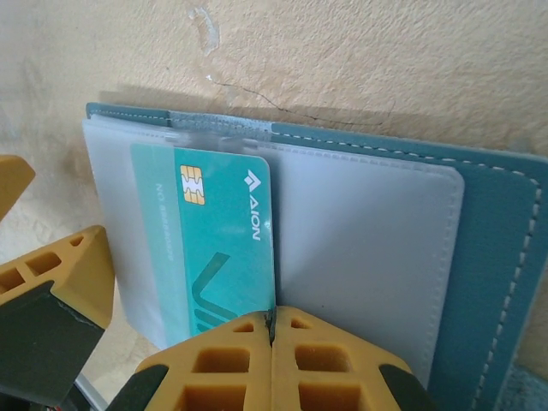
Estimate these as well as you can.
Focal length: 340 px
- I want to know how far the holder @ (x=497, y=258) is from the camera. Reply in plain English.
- By my estimate, the holder @ (x=497, y=258) is 6.0 centimeters from the camera.
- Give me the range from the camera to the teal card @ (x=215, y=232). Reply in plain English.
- The depth of the teal card @ (x=215, y=232) is 9.8 centimeters.
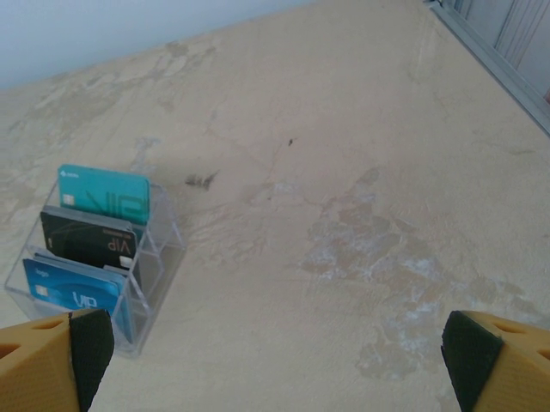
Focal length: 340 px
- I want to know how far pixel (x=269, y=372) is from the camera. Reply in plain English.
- By my estimate, pixel (x=269, y=372) is 23.4 centimeters from the camera.
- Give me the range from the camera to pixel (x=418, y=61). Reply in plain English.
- The depth of pixel (x=418, y=61) is 37.8 centimeters.
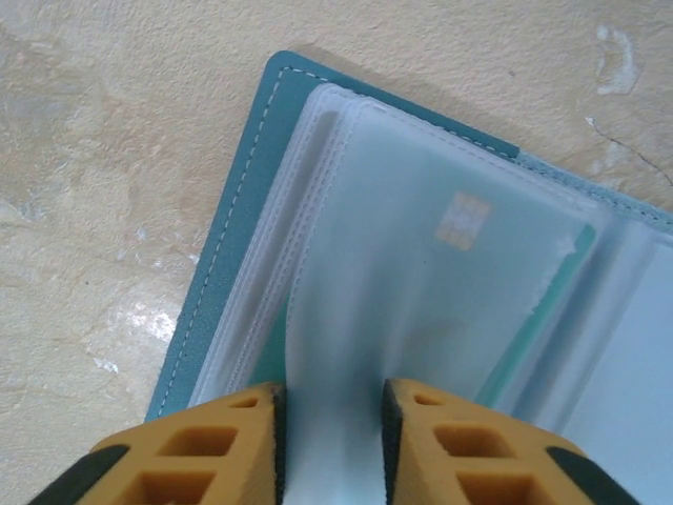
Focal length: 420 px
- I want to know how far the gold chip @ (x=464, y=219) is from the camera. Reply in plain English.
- By my estimate, the gold chip @ (x=464, y=219) is 8.5 centimeters from the camera.
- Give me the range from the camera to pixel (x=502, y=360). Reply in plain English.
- The depth of pixel (x=502, y=360) is 8.9 centimeters.
